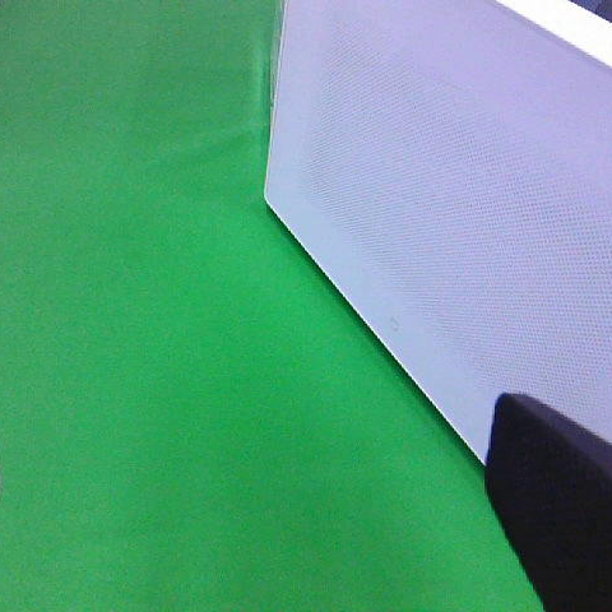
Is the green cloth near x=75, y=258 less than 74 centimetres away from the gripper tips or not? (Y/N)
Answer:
Y.
